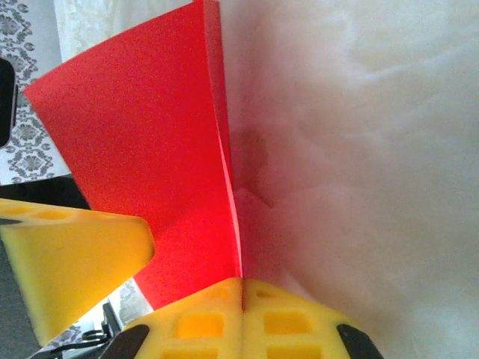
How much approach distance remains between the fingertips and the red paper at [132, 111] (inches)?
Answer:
Close to 2.2 inches.
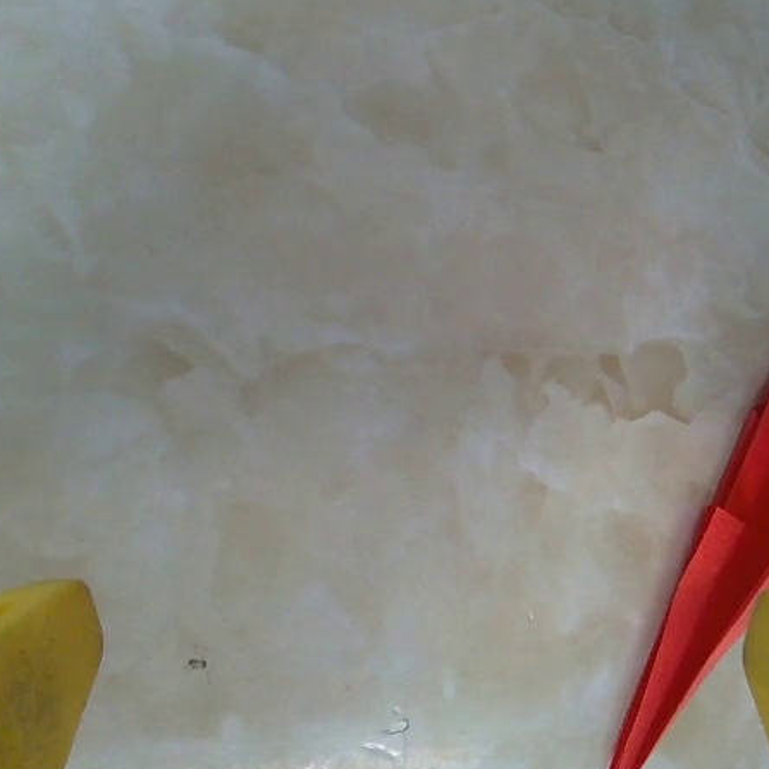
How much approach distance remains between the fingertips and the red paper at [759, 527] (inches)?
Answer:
Close to 4.7 inches.
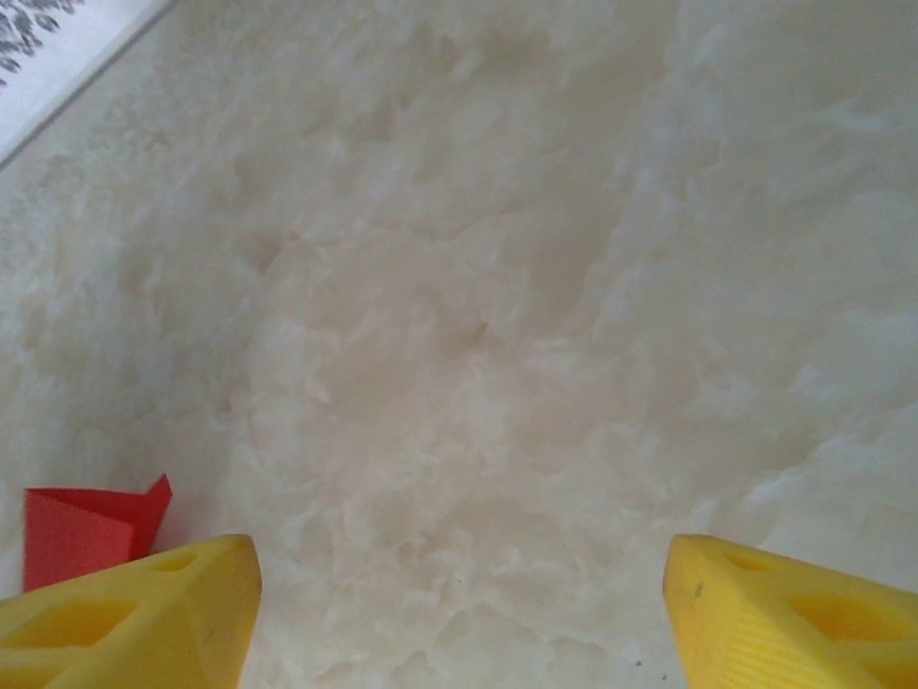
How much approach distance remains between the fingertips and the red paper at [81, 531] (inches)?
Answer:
Close to 5.7 inches.
